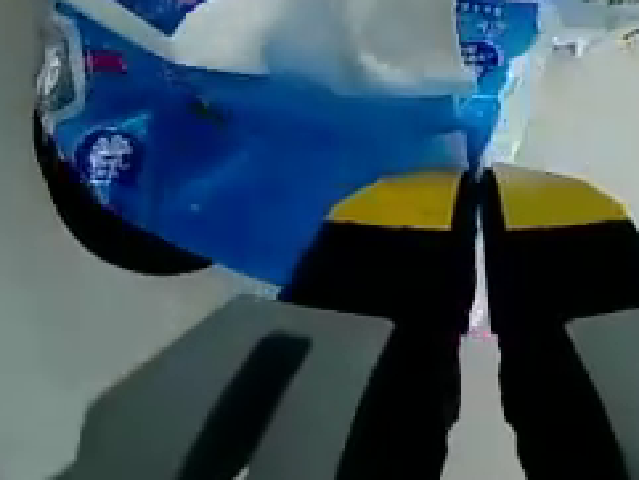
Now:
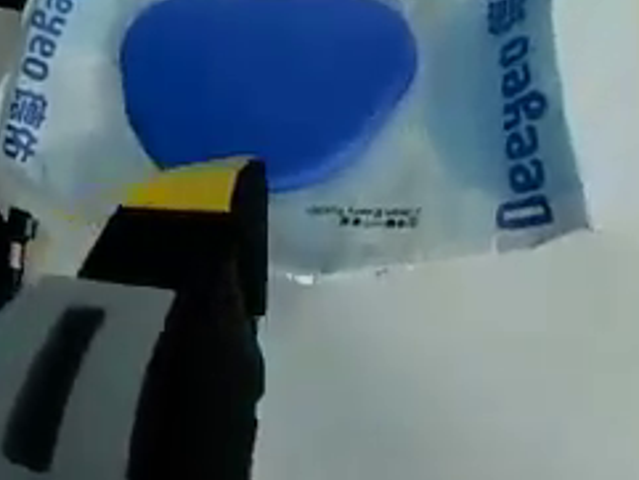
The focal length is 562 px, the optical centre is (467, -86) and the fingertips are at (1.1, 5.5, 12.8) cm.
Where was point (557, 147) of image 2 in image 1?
out of view
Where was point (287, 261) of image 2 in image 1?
[576, 31]
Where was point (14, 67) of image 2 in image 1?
out of view
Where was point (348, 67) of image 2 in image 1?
out of view
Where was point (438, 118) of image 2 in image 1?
out of view
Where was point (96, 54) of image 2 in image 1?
out of view
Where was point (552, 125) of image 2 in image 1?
out of view
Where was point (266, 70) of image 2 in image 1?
out of view
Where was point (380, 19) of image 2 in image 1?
out of view
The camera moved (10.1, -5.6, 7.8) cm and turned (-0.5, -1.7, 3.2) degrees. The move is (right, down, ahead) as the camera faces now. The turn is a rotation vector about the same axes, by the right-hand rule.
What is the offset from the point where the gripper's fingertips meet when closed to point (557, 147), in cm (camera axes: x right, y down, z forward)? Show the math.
Same point in image 1: out of view, so can't triangulate
Depth by eye ≈ 14.4 cm
Right of the camera ≈ 2.5 cm
Down from the camera ≈ 6.4 cm
Offset = (right, down, depth) - fingertips = (2.5, 6.4, 14.4) - (1.1, 5.5, 12.8) = (1.4, 0.9, 1.6) cm
Between the fingers? no
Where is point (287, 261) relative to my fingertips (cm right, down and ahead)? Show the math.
Same point in image 1: (576, 31)
Lens distortion: too large to triangulate
Depth by eye ≈ 13.8 cm
Right of the camera ≈ -5.4 cm
Down from the camera ≈ 10.4 cm
Offset = (right, down, depth) - fingertips = (-5.4, 10.4, 13.8) - (1.1, 5.5, 12.8) = (-6.5, 4.9, 1.0) cm
Between the fingers? no
